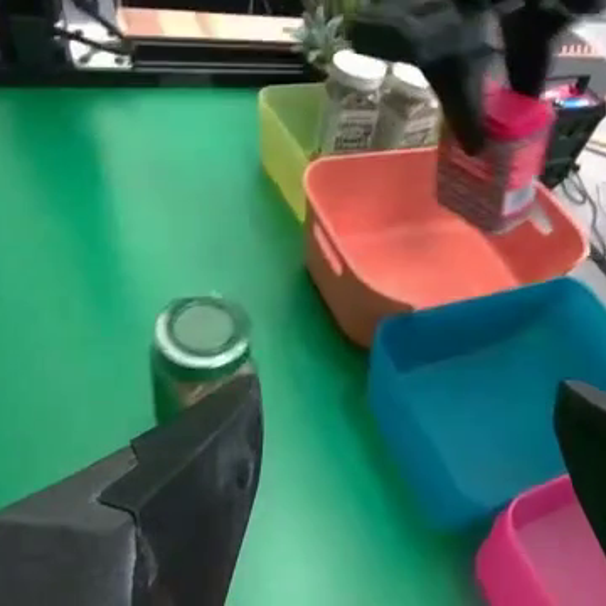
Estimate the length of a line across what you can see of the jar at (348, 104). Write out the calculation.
Physical size ≈ 4.7 cm
Edge pixels: (327, 100), (378, 110)
Apparent size = √((378 - 327)² + (110 - 100)²) = 52 px
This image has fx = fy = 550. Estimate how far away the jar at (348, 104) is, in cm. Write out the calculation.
Distance = focal length × physical size / apparent size = 550 × 4.7 / 52 = 49.7 cm
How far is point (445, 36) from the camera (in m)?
0.268
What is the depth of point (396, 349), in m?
0.368
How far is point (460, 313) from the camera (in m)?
0.374
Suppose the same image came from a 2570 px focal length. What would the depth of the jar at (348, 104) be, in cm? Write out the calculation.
Distance = focal length × physical size / apparent size = 2570 × 4.7 / 52 = 232.3 cm
